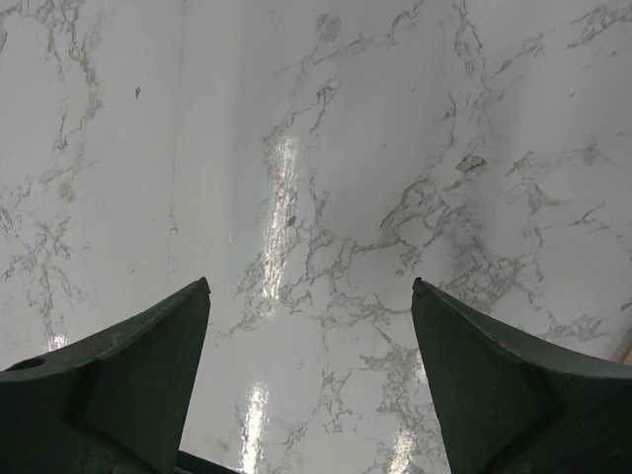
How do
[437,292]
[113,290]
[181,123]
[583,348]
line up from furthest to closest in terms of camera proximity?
1. [113,290]
2. [181,123]
3. [583,348]
4. [437,292]

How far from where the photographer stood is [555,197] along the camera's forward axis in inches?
7.01

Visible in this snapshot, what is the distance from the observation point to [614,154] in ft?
0.55

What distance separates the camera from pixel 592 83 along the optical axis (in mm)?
165

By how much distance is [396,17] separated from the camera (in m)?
0.18

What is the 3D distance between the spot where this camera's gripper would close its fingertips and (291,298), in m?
0.08

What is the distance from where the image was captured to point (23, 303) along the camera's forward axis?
28.3 cm

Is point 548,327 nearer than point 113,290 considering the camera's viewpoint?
Yes

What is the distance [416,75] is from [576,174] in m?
0.09

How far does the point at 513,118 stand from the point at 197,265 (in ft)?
0.61

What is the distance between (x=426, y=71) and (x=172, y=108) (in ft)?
0.46

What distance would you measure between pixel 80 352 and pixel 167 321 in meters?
0.03

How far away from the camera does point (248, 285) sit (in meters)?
0.23

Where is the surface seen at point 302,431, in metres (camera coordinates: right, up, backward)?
(-0.007, -0.122, -0.242)

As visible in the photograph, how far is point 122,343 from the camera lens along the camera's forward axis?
0.288 ft

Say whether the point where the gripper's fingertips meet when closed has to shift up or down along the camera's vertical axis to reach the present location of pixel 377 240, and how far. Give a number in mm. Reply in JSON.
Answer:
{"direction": "up", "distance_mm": 19}

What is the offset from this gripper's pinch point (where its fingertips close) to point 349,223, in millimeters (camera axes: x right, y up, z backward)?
(20, 28, -57)

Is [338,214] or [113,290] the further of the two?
[113,290]

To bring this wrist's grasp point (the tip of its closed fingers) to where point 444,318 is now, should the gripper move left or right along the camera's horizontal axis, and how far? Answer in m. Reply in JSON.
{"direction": "right", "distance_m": 0.040}

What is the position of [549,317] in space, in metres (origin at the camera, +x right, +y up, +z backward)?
(0.117, -0.040, -0.190)

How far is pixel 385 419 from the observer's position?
22.6 centimetres

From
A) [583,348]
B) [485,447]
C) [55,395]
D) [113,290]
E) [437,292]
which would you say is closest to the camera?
[55,395]

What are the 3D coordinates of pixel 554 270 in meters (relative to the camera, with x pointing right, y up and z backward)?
(0.116, -0.016, -0.185)

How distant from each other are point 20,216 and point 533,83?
1.055ft

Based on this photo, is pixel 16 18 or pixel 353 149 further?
pixel 16 18

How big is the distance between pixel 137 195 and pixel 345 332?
150mm

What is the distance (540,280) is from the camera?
187mm
